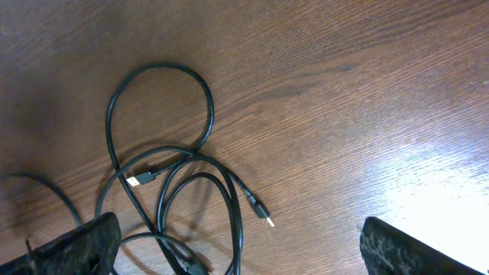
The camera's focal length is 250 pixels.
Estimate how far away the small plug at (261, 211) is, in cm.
27.0
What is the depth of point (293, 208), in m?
0.258
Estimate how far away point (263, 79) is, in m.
0.249
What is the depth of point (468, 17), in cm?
21.2
